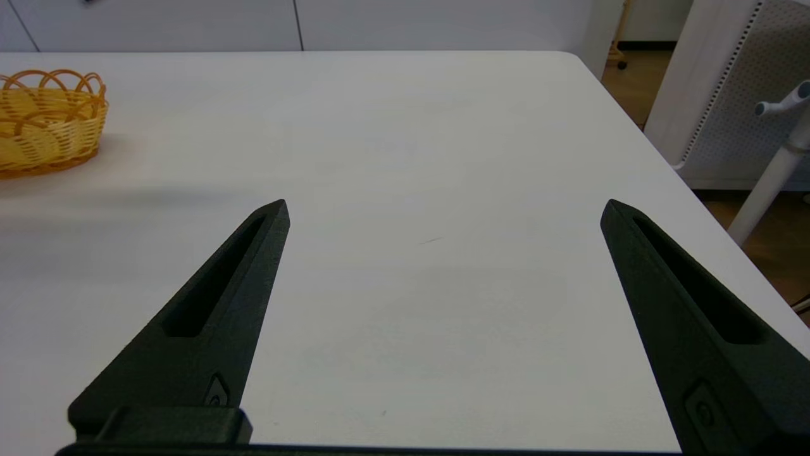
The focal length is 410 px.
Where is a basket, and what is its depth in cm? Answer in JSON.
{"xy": [43, 120], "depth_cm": 36.4}
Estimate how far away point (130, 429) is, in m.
0.064
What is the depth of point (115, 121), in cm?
48.0
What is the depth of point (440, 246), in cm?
33.2
